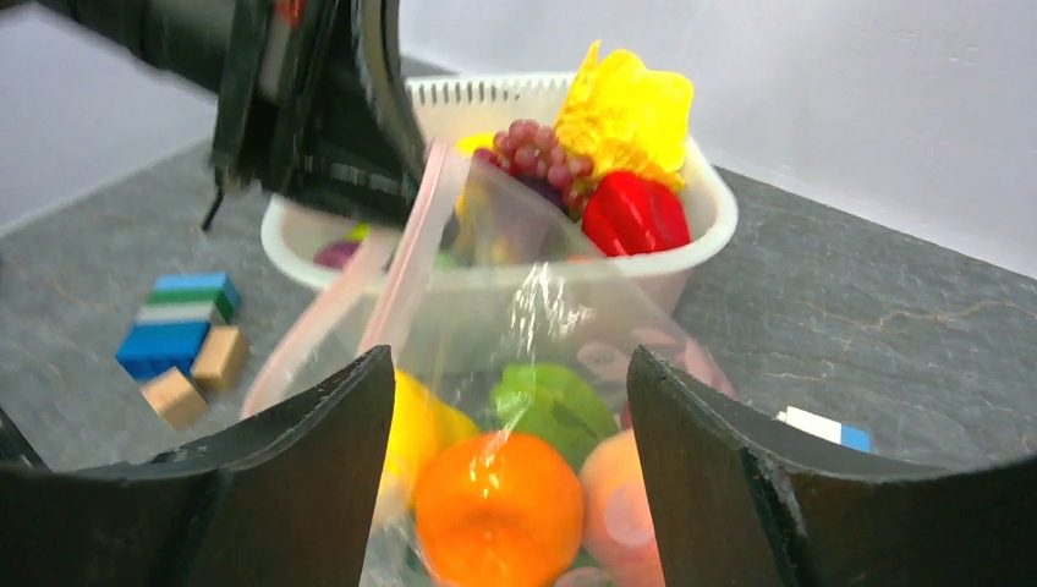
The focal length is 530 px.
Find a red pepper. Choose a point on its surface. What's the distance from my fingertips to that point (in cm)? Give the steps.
Where the fingertips would meet: at (510, 355), depth ≈ 15.0 cm
Red pepper: at (635, 223), depth ≈ 38.1 cm
Ahead = object depth − fingertip depth = 38.1 − 15.0 = 23.1 cm
Right of the fingertips ≈ 8.8 cm
Down from the fingertips ≈ -6.9 cm
Straight-line distance = √(ahead² + right² + down²) = √(23.1² + 8.8² + (-6.9)²) = 25.7 cm
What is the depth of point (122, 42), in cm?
18.6
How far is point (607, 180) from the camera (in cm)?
40.9
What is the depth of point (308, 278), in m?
0.330
